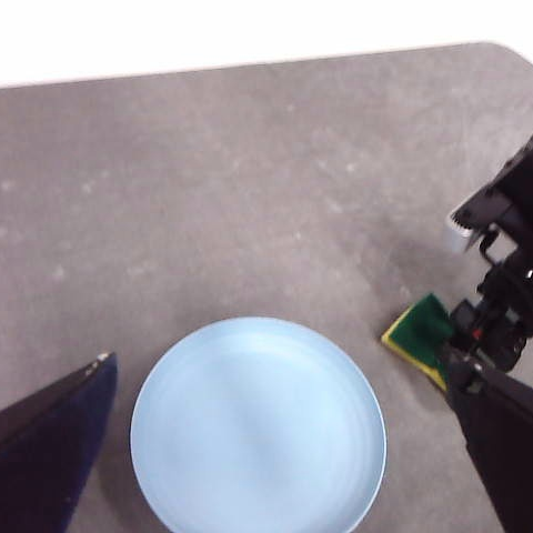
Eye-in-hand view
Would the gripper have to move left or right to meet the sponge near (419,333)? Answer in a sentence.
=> I'm going with right.
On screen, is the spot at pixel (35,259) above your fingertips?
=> Yes.
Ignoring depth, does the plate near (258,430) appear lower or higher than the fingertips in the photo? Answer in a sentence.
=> In the photo, the plate near (258,430) appears lower than the fingertips.
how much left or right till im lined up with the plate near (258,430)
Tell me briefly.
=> Looks like 0.4 cm to the left.
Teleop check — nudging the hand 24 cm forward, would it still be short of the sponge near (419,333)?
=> Yes
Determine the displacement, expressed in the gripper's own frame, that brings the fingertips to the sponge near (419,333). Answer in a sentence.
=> Go 13.1 cm to the right, 15.8 cm down and 31.8 cm forward.
